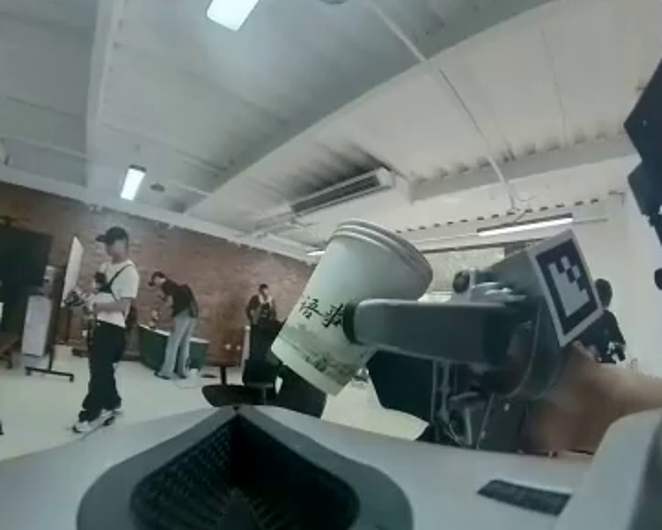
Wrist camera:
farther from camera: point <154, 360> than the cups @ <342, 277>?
yes
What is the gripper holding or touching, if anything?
The gripper in view is holding a white cup with dark writing on it.
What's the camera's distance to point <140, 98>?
I'd say 1.89 m.
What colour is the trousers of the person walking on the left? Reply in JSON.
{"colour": "black"}
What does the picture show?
A wide-angle view of a large room with several people in the background, while a hand-held gripper with a square black-and-white marker is at a paper-style cup in the foreground.
